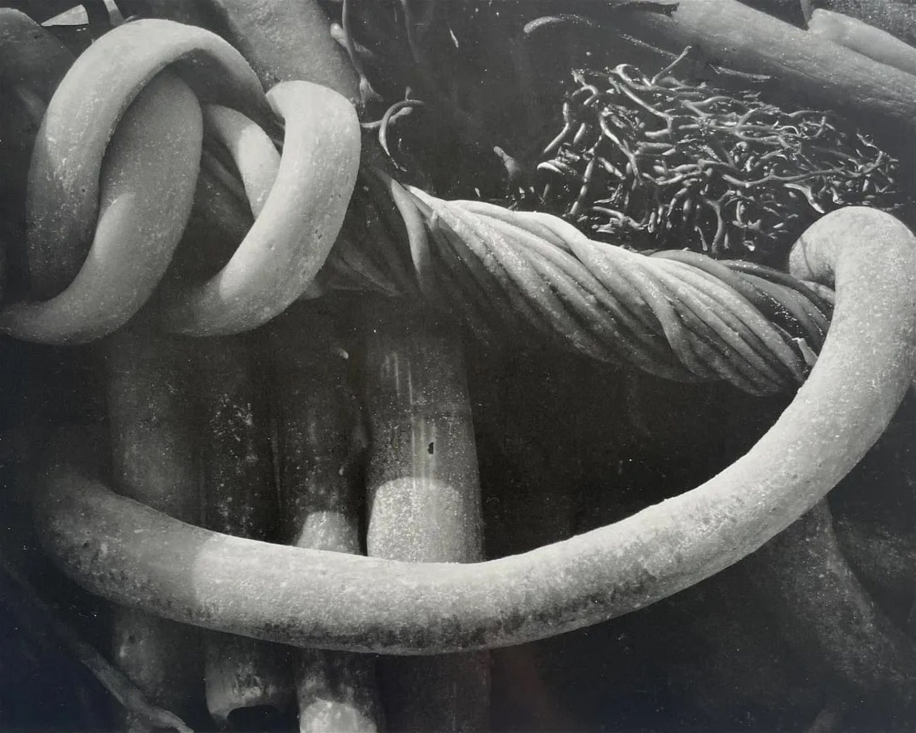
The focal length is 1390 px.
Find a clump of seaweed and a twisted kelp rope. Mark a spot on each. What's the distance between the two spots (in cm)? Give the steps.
Clump of seaweed: at (702, 167), depth: about 54.4 cm
Twisted kelp rope: at (613, 294), depth: about 52.2 cm
Offset in the image plane: about 6.3 cm
Depth offset = 54.4 - 52.2 = 2.2 cm
Distance = sqrt(offset in the image plane^2 + depth offset^2) = sqrt(6.3^2 + 2.2^2) = 6.7 cm
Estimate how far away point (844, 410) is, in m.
0.509
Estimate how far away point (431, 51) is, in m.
0.545
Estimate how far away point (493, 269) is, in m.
0.520
